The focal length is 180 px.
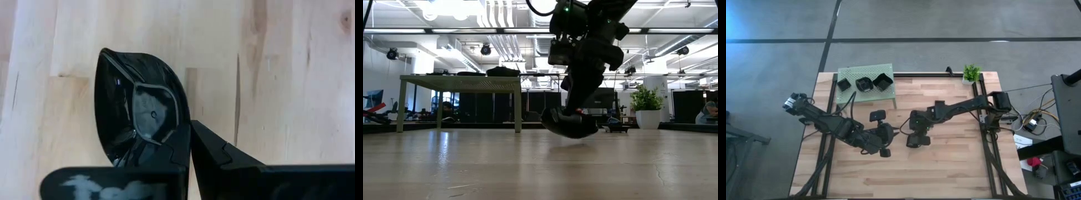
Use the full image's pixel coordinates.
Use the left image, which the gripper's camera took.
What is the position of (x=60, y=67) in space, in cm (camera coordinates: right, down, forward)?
(-11.1, -3.0, 17.1)

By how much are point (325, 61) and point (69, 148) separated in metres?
0.231

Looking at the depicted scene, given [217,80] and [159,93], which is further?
[217,80]

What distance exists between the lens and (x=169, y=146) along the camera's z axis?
71 millimetres

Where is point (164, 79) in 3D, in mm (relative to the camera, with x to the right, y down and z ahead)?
(-8, -12, 115)

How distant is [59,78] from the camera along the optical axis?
17.0cm

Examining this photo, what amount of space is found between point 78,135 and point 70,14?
0.386 ft

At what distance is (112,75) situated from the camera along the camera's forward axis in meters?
0.118

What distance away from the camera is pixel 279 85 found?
5.72 inches

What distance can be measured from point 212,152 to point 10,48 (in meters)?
0.225

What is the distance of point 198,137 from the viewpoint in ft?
0.270

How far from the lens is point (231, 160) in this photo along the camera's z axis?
6.1 centimetres

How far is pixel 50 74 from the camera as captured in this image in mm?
172

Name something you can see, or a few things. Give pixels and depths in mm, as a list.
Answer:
- oval black mini plate (133, 111): 114 mm

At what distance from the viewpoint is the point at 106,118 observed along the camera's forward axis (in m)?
0.125

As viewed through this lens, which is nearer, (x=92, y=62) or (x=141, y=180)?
(x=141, y=180)

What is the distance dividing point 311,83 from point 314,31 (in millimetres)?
43

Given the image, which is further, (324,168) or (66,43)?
(66,43)
